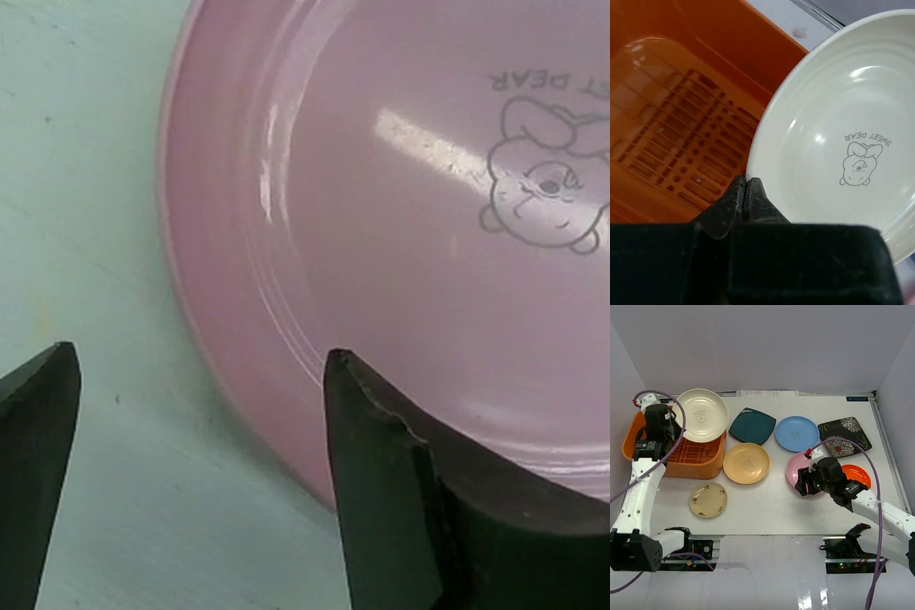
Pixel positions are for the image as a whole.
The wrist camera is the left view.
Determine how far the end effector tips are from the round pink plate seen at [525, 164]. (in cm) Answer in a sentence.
The round pink plate seen at [525, 164] lies roughly 10.3 cm from the fingertips.
